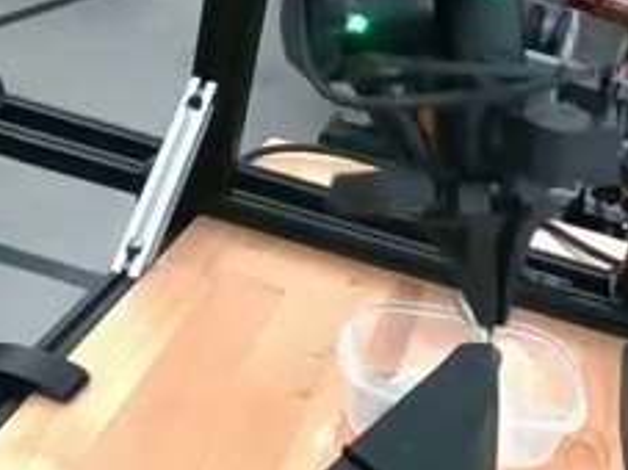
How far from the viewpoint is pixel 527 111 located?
0.444 metres

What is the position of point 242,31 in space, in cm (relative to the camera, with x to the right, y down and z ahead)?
(-4.7, -14.1, 63.3)

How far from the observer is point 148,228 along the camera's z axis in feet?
2.054

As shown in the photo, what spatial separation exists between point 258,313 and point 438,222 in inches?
6.51

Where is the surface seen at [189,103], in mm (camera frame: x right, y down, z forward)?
(-84, -92, 650)

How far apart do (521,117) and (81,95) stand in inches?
95.84

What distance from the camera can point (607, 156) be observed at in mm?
448

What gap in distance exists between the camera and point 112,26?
3295mm

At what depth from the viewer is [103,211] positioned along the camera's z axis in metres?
2.294

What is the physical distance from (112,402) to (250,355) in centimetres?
9.2

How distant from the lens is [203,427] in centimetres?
49.9

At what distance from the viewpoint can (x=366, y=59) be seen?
44.3 cm

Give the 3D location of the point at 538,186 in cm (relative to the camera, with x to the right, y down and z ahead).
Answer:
(11.8, -2.6, 46.0)

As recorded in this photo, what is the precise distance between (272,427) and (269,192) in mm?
259

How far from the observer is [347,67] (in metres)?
0.444

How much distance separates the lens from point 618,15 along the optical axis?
2.061 metres

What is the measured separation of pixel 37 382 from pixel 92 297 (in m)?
0.098
